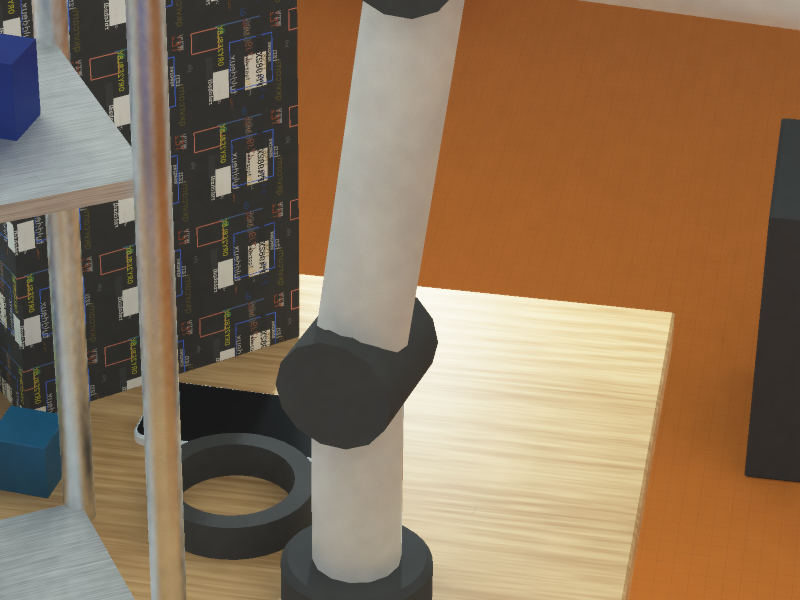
Input: what depth is the block at (29, 452) at
I need it in m. Just the number.
Output: 1.71
Input: What's the camera depth reading for point (219, 527) in m? Just the number.
Output: 1.66
Input: Compared with point (288, 189), is point (314, 462) farther from the camera? Return a boolean.
Output: false
Input: Looking at this photo, what's the depth of point (181, 542) in m? Just the number.
Output: 1.52
Input: Check whether point (341, 380) lies at a greater depth than point (237, 197). Return a boolean.
Output: false
Input: From the camera, how far is point (611, 15) in m? Just the number.
Output: 3.88
Input: Now find how far point (237, 197) is from the block at (29, 452). I need it in m. Just the number.
Output: 0.22
Input: Could you work out the distance between point (314, 462) and point (181, 542) in m? Just the number.
Output: 0.10
